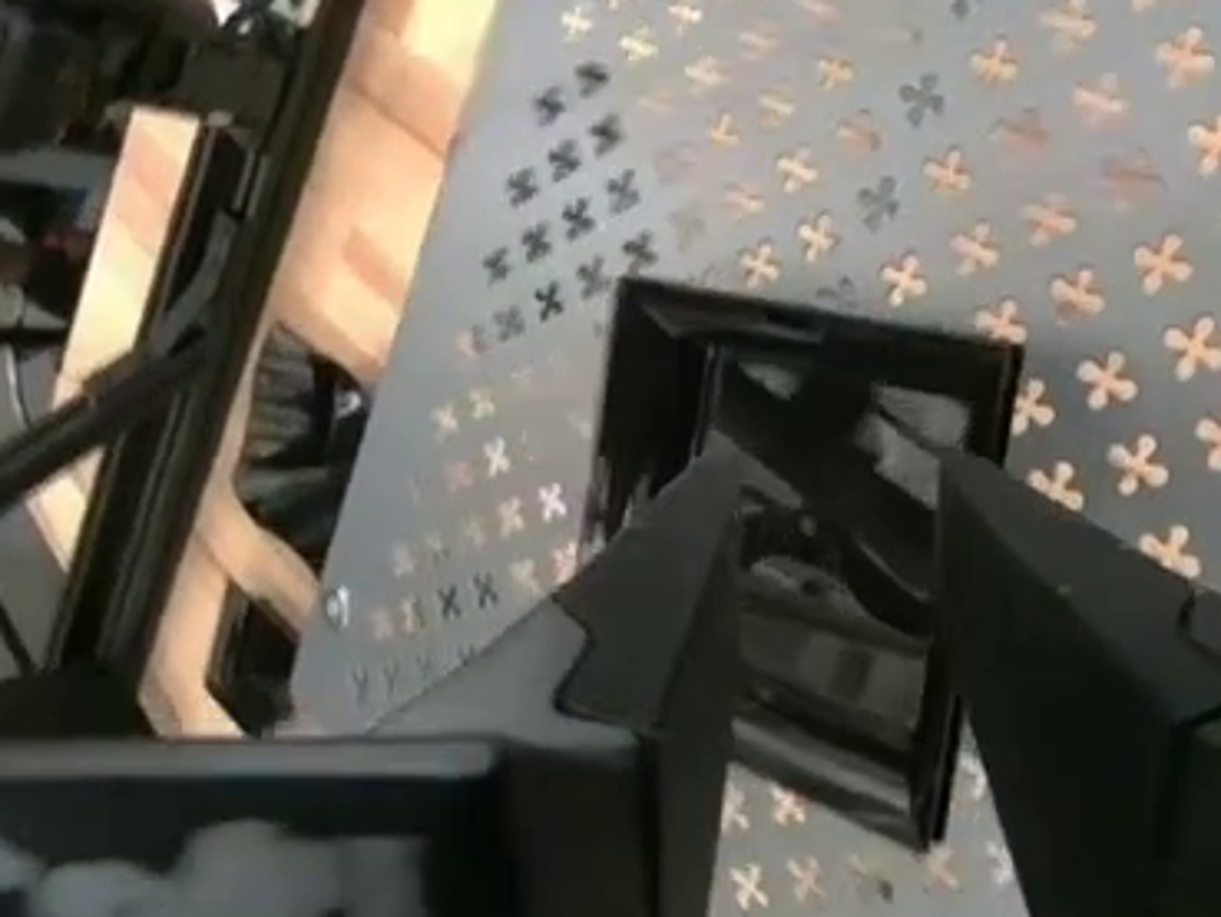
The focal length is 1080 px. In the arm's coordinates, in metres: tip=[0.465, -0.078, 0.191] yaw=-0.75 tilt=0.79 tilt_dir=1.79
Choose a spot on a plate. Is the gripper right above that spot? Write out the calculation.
Plate: at (799, 571)
Going straight down, the gripper lands at: (1031, 490)
Error right in the image ≈ -0.024 m
Error up in the image ≈ -0.010 m
Image right, in the arm's axes = (cos(yaw), sin(yaw)) = (cos(-0.75), sin(-0.75)) = (0.732, -0.682)
Image up, in the arm's axes = (-sin(yaw), cos(yaw)) = (0.682, 0.732)
Move = error right × image right + error up × image up = -0.024 × (0.732, -0.682) + (-0.010) × (0.682, 0.732) = (-0.024, 0.009) m
New position = tip + move = (0.465, -0.078) + (-0.024, 0.009) = (0.441, -0.069) m
Length of the move = √((-0.024)² + 0.009²) = 0.026 m
Lined up (within 0.02 m)? 0.026 ≥ 0.02, so no
